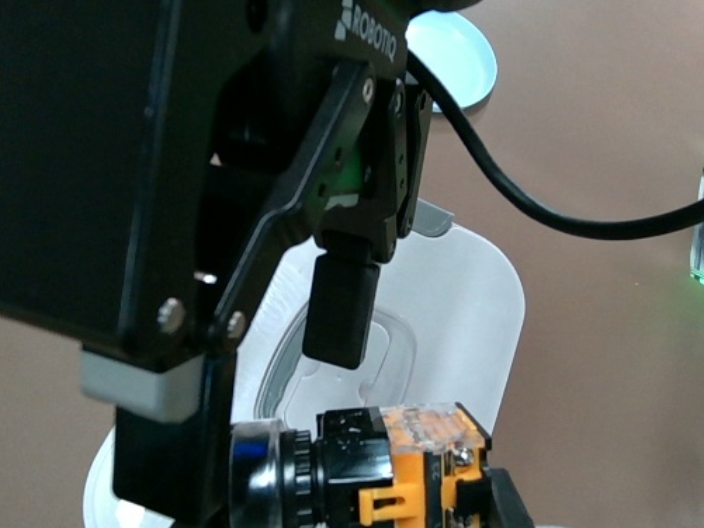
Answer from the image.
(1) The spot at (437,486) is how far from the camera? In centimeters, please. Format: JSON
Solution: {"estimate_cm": 12.8}
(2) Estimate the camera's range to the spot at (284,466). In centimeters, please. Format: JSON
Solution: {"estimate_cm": 13.1}
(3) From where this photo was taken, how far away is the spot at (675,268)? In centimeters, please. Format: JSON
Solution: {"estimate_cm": 70.0}
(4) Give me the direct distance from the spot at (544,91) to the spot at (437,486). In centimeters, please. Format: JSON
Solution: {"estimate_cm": 77.5}
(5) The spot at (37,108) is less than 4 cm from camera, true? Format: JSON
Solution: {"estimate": false}
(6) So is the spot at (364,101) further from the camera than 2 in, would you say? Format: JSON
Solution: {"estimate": true}
